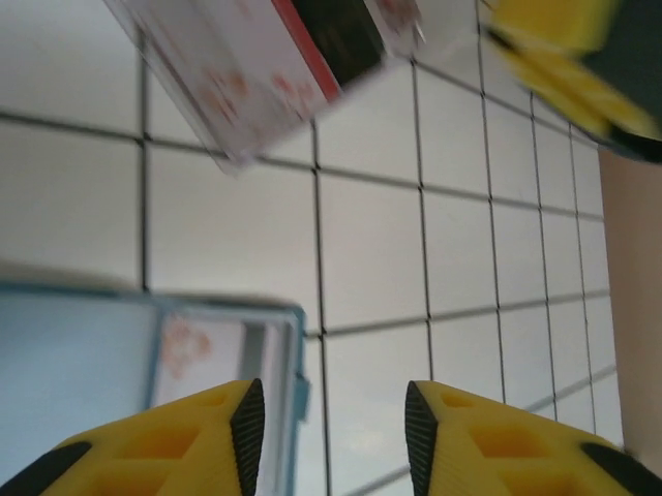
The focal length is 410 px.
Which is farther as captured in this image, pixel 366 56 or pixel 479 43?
pixel 479 43

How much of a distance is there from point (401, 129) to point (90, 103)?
20.6 centimetres

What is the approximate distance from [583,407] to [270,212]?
0.453 m

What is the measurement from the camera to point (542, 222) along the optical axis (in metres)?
0.440

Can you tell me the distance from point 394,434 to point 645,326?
490 mm

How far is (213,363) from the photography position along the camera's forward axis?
193mm

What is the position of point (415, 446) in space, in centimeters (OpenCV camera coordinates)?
(1.8, 4.1, 8.5)

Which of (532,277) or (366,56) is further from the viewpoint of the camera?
(532,277)

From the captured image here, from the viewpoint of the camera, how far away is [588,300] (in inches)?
19.72

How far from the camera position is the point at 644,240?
561 millimetres

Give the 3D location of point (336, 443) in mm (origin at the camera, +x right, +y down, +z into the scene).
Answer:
(5, 116, 243)

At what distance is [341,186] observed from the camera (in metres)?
0.263

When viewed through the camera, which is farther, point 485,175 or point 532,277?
point 532,277

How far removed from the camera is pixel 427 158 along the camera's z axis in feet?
1.059

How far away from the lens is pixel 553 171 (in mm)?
469

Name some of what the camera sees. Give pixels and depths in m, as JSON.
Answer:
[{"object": "card holder", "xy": [93, 351], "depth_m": 0.169}]

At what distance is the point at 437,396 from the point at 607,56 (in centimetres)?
9.5

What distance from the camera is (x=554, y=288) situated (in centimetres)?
44.5
